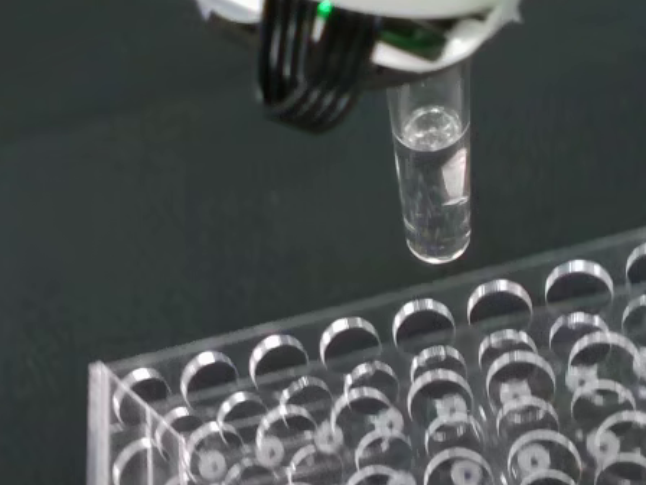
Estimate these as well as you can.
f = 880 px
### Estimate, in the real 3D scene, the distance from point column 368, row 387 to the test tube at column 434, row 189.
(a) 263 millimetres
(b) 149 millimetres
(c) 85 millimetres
(c) 85 millimetres

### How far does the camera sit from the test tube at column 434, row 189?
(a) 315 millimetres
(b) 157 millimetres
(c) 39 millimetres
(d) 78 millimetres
(a) 315 millimetres

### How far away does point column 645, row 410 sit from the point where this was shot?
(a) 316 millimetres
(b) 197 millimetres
(a) 316 millimetres

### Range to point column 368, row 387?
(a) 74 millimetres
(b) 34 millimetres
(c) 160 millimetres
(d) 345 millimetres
(d) 345 millimetres

